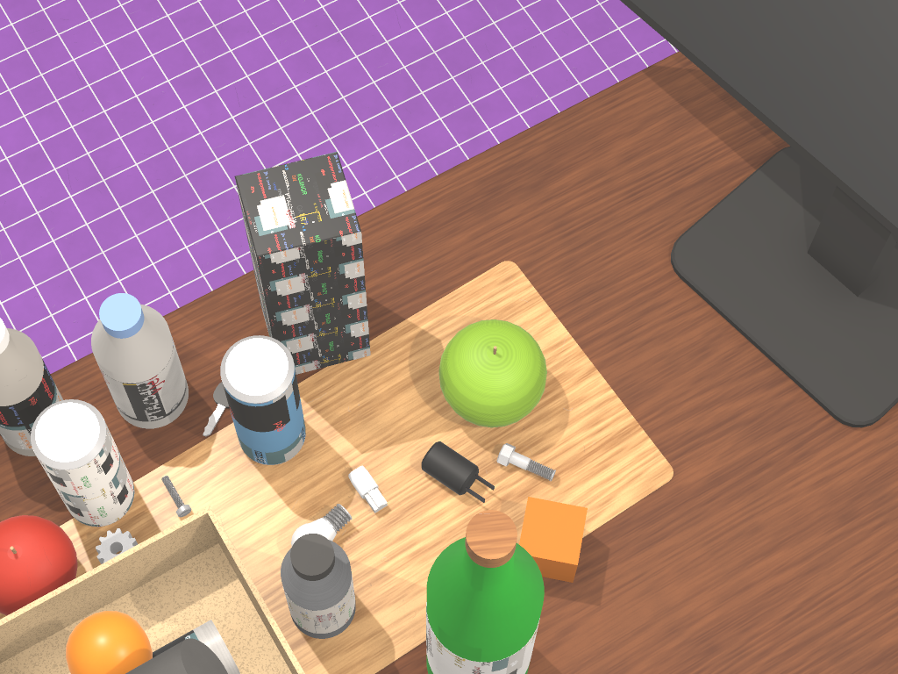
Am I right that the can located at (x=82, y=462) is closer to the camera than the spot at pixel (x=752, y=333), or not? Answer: Yes
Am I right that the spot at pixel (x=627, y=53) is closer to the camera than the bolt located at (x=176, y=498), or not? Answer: No
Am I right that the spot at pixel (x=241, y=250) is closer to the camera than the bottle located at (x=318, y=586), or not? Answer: No
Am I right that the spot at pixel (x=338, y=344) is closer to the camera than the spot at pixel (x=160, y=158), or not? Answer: Yes
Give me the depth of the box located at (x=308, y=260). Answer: 1.18 metres
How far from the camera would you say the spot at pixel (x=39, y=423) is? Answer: 1.19 metres
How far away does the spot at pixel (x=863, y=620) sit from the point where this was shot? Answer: 1.27 metres
